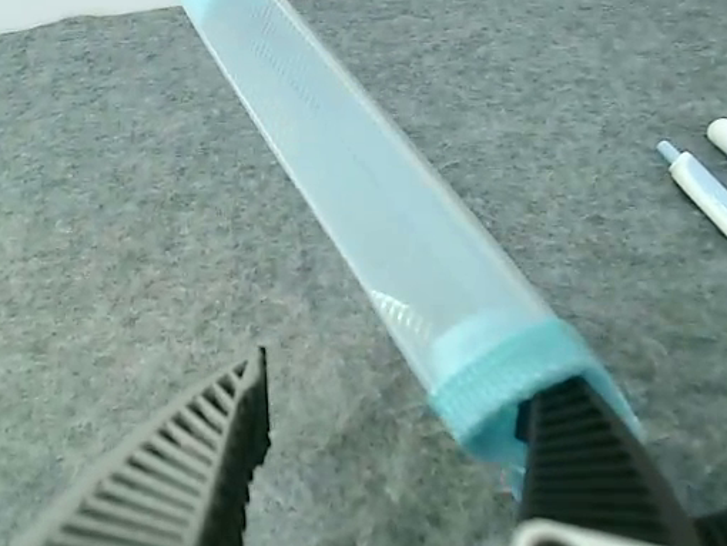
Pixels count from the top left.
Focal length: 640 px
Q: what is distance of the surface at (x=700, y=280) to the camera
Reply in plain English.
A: About 239 mm.
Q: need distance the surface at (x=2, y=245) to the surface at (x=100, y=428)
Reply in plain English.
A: Just about 105 mm.
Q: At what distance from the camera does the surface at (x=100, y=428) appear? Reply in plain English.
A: Approximately 216 mm.
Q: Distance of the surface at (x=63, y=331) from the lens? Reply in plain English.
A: It's 240 mm away.
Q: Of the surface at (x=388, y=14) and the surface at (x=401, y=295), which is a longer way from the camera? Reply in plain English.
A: The surface at (x=388, y=14) is further.
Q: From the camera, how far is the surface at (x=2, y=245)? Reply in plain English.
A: It's roughly 268 mm from the lens.
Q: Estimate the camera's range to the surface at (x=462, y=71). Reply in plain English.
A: Maybe 326 mm.
